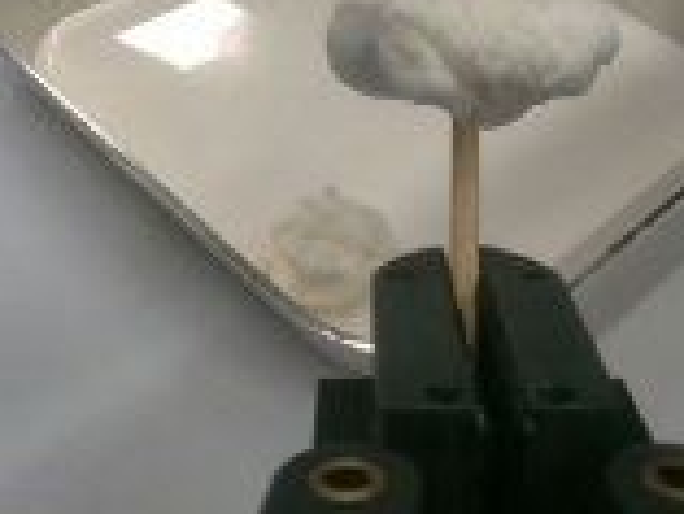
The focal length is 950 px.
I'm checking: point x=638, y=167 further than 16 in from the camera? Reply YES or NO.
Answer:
NO
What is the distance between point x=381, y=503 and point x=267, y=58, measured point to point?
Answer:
They're about 176 mm apart.
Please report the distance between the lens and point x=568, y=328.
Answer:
Point x=568, y=328 sits about 87 mm away.
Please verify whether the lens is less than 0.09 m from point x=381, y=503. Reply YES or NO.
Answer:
YES
